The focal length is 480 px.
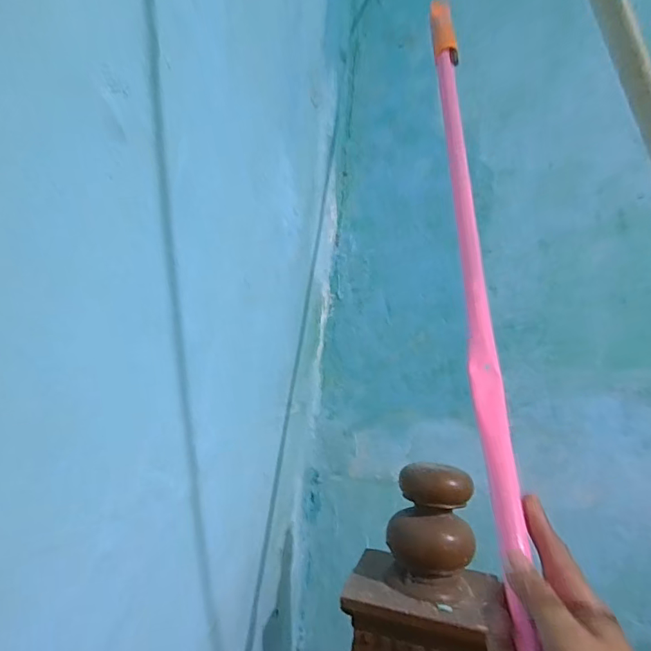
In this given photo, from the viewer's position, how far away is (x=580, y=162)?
0.977 m

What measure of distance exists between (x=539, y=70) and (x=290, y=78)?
0.681 m

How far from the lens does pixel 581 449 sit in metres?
0.915

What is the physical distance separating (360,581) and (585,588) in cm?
29.9

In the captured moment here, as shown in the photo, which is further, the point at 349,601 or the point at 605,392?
the point at 605,392

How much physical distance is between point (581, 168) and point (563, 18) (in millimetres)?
276

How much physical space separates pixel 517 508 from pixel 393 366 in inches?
23.90

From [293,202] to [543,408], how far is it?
2.117ft

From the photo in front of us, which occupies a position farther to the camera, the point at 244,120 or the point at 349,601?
the point at 349,601

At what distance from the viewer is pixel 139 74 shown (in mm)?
208

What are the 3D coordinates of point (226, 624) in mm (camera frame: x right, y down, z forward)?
(-89, 269, 394)

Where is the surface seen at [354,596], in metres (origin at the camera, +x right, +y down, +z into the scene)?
(0.032, 0.302, 0.505)

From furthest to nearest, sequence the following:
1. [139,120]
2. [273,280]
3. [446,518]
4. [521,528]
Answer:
[446,518], [273,280], [521,528], [139,120]

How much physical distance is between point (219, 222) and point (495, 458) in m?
0.279

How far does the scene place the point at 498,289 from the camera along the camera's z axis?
91.0 centimetres

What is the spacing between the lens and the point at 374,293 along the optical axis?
978 millimetres

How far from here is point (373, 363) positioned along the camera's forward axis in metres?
0.967

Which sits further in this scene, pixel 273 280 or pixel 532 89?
pixel 532 89

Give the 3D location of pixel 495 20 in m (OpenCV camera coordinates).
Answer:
(0.315, -0.570, 1.031)

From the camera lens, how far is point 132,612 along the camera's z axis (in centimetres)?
21.0

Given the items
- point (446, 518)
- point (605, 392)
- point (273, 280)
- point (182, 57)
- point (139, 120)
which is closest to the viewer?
point (139, 120)

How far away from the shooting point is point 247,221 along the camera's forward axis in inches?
15.43

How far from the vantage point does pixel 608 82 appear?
969 millimetres
